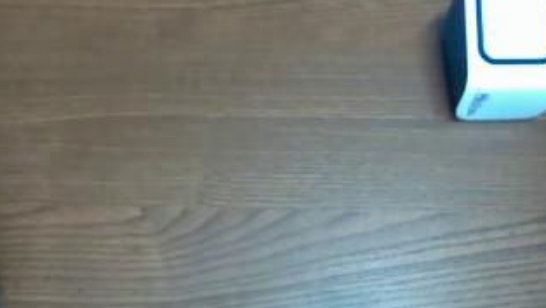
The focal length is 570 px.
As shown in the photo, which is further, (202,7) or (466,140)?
(202,7)

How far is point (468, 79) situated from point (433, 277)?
6.81 inches

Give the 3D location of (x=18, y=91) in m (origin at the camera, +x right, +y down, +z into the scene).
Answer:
(-0.235, -0.057, 0.532)

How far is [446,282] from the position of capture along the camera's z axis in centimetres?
46.9

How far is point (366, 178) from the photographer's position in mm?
506

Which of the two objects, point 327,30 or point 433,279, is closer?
point 433,279

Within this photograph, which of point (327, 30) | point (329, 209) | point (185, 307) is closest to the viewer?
point (185, 307)

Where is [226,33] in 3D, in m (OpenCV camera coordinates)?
(-0.045, -0.117, 0.564)

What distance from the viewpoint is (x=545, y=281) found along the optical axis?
0.471 meters

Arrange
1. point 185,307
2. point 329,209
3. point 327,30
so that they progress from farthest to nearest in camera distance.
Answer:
1. point 327,30
2. point 329,209
3. point 185,307

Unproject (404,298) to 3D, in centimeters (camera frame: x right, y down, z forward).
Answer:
(11.0, 12.1, 46.2)

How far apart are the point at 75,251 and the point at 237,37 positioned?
0.251 meters

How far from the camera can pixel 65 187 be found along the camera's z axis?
0.495m

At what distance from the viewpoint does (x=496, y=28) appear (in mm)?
487

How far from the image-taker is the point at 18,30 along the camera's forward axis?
558 mm

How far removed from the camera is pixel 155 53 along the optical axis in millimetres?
553

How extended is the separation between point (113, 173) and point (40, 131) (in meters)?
0.080

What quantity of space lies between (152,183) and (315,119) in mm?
160

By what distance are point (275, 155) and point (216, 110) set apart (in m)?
0.071

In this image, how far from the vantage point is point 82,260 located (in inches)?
18.47

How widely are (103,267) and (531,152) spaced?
398mm

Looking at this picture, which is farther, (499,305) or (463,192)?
(463,192)

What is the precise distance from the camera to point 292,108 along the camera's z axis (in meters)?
0.532
